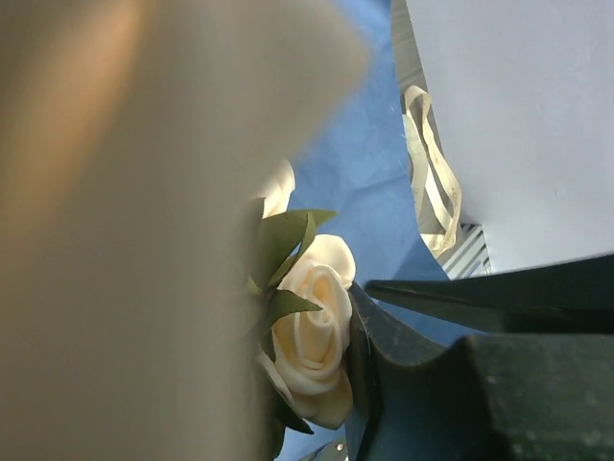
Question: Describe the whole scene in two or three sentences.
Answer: A cream artificial rose with green leaves sits beside dark gripper parts, with part of another cream flower behind it. A large, blurry beige shape blocks the left side of the view. Behind them are a blue surface, a loop of cream ribbon and a large pale panel.

Question: quick check: the spot at 332,174 or the cream ribbon @ 432,177 closer to cam? Answer in a sentence.
Answer: The nearer one is the spot at 332,174.

Question: Does the spot at 389,253 lie beyond 80 cm of the camera? Return a boolean.
Answer: False

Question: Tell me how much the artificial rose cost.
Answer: Can't tell from the photo.

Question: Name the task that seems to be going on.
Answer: Possibly handling artificial flowers.

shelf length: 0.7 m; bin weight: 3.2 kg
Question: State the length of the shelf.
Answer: 0.7 m

Question: How far off is the spot at 544,225 from whoever took this picture? Tell me briefly.
Answer: Around 60.7 cm.

